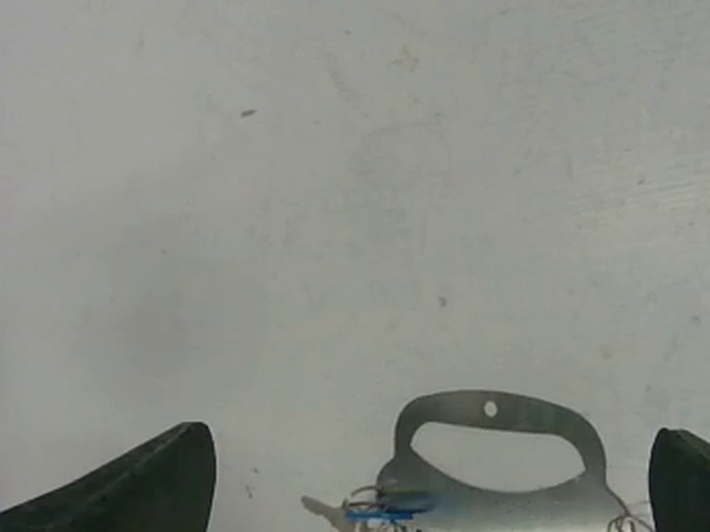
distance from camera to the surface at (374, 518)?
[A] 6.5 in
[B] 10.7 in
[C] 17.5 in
C
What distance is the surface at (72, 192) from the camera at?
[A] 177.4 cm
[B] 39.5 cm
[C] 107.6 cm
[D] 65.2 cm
D
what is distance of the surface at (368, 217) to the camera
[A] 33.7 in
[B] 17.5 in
B
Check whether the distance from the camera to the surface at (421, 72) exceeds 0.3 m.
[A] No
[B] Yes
B
